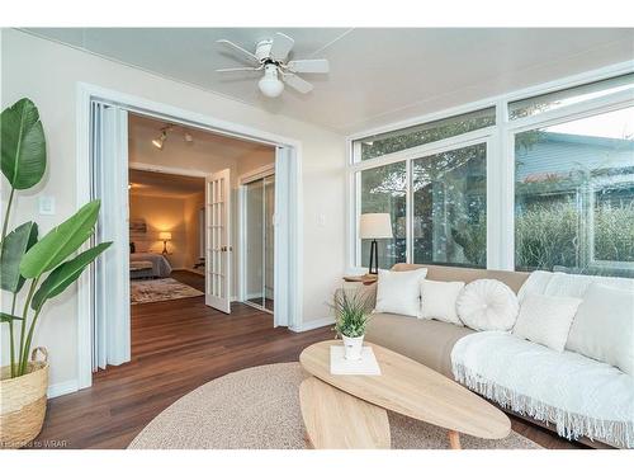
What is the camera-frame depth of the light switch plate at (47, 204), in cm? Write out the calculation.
Edges: (47, 195), (47, 215)
Actual span parallel to the image plane ~ 13.6 cm
Span in the image = 215 - 195 = 20 px
Focal length ~ 290 px
Distance from the camera = focal length * actual span / span in the image = 290 * 13.6 / 20 = 197.2 cm
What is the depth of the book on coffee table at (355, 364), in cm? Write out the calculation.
Edges: (329, 361), (378, 362)
Actual span parallel to the image plane ~ 26.4 cm
Span in the image = sqrt((378 - 329)**2 + (362 - 361)**2) = 49 px
Distance from the camera = focal length * actual span / span in the image = 290 * 26.4 / 49 = 156.2 cm
